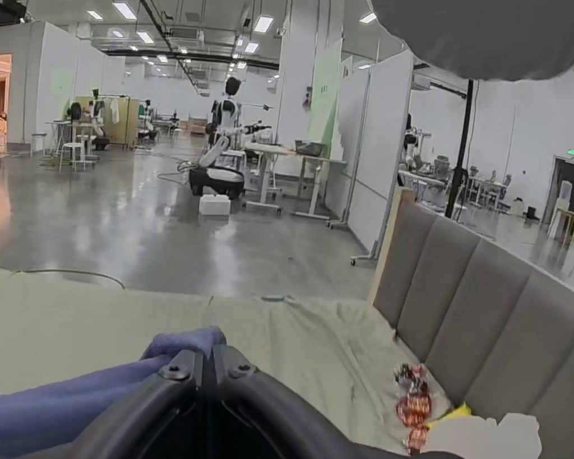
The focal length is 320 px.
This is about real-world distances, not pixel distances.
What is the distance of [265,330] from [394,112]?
228.7 centimetres

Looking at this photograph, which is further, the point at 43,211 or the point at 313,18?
the point at 313,18

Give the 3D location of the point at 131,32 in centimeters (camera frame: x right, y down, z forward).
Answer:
(-329.5, -446.6, 563.4)

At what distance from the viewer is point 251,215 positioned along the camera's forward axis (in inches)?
138.66

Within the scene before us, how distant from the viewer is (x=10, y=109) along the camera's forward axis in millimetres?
4408

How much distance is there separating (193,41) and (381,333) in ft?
24.062

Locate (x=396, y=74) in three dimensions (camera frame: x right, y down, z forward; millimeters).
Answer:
(977, -1265, 2417)

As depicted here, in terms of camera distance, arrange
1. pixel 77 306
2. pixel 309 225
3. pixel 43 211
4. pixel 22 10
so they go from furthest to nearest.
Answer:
pixel 22 10
pixel 309 225
pixel 43 211
pixel 77 306

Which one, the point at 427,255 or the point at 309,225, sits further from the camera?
the point at 309,225

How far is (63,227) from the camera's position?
2.265 m

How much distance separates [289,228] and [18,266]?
2483mm

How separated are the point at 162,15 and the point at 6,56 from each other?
12.183 ft

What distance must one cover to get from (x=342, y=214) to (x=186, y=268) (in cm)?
207.3

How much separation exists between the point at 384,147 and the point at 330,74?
1539 mm

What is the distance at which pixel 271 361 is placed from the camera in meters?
0.697

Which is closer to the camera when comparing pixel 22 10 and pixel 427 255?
pixel 427 255

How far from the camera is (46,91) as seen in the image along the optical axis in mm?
4664

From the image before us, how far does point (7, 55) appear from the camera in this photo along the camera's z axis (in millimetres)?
4049

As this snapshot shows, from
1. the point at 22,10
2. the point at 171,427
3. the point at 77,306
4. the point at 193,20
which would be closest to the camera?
the point at 171,427

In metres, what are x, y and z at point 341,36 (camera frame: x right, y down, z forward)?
(1.178, -3.530, 5.232)

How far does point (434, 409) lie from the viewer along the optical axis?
585mm

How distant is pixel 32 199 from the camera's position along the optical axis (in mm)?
2714

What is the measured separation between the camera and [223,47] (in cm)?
638.7
